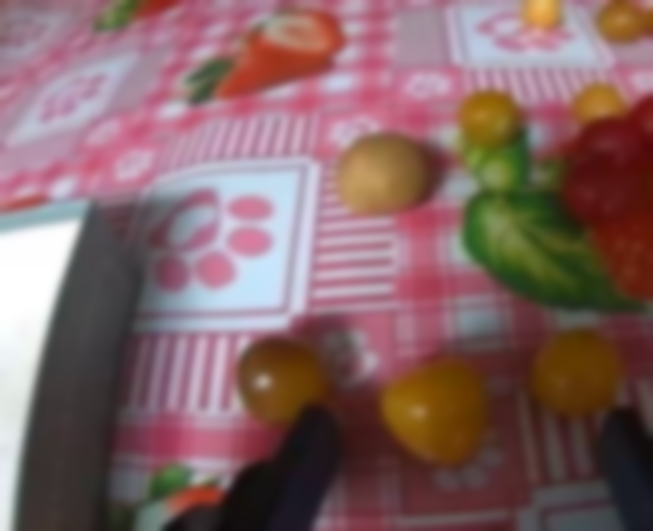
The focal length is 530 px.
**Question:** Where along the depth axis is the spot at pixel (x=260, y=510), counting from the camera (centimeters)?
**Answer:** Maybe 8.0 centimeters.

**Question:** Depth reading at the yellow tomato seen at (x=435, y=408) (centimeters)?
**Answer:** I'd say 10.5 centimeters.

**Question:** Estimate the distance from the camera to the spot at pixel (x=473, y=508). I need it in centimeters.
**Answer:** That's 10.8 centimeters.

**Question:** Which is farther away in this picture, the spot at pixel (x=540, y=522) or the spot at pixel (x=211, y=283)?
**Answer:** Farther: the spot at pixel (x=211, y=283)

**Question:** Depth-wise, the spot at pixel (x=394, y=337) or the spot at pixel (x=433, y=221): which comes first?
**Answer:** The spot at pixel (x=394, y=337), by the look of it.

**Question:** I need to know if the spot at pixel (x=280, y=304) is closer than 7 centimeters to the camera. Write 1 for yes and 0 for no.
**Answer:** 0

